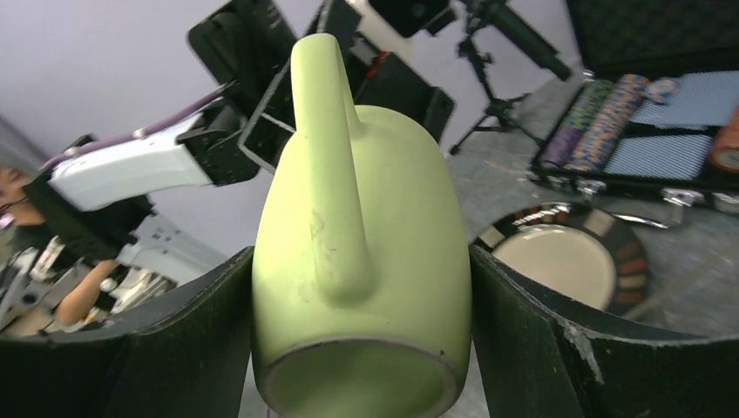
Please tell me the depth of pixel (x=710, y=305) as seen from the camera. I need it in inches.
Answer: 13.9 inches or so.
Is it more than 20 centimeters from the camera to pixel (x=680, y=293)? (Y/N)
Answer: Y.
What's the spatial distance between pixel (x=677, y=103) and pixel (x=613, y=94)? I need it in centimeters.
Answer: The distance is about 8.1 centimeters.
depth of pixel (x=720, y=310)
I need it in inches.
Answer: It's roughly 13.6 inches from the lens.
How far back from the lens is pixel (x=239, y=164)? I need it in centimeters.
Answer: The depth is 33.2 centimeters.
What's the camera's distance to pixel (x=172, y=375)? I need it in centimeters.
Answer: Close to 7.8 centimeters.
